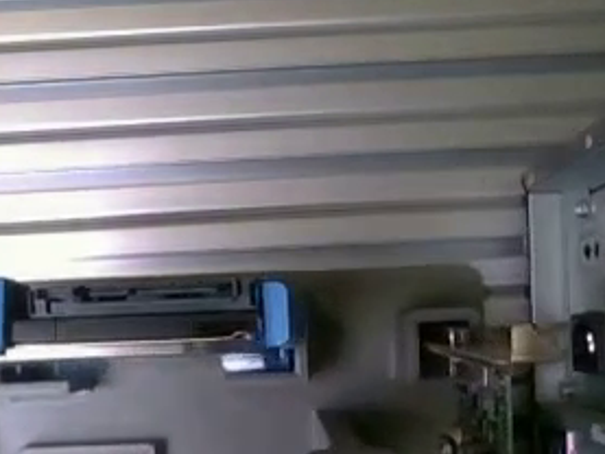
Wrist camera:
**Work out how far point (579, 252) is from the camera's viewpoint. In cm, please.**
35.4 cm

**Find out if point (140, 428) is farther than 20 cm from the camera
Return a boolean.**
True

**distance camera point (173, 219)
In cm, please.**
38.3 cm

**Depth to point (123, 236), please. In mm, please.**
381 mm

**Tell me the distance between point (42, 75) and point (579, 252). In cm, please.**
24.2 cm

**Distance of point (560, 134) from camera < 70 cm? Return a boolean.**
True

